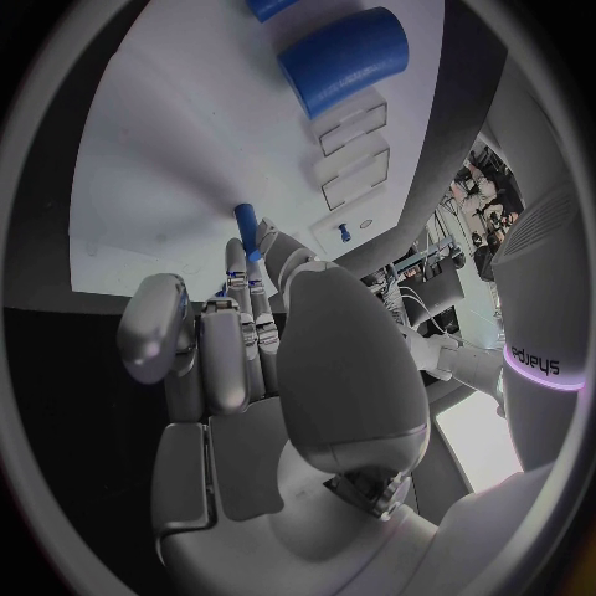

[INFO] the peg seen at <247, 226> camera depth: 0.12 metres
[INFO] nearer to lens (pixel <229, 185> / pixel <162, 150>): pixel <162, 150>
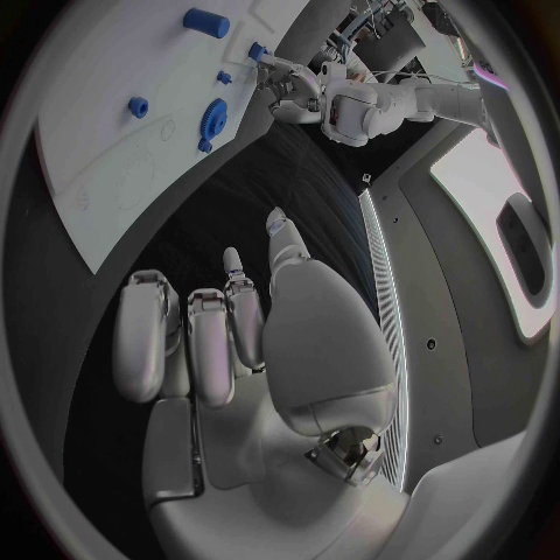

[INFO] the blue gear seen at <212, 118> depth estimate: 0.19 metres
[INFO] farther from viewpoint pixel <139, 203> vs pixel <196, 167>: pixel <196, 167>
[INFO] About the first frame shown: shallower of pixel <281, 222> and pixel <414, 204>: pixel <281, 222>
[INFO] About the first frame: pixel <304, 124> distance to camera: 0.10 metres
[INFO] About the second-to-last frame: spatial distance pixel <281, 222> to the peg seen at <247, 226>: 0.07 metres
